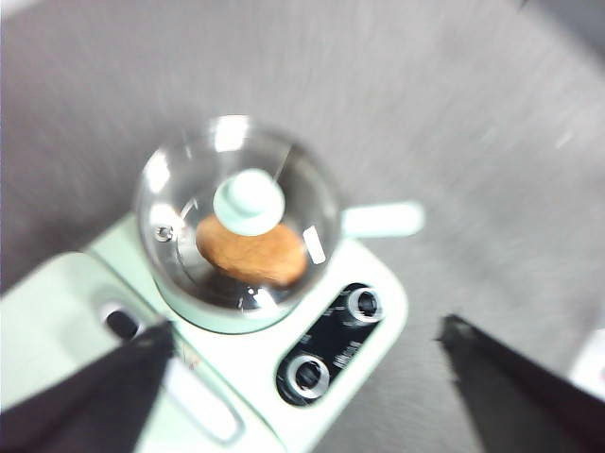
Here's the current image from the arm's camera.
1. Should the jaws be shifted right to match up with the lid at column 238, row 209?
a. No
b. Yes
a
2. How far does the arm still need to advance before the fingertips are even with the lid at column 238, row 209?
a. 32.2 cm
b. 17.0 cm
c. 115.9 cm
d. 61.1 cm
b
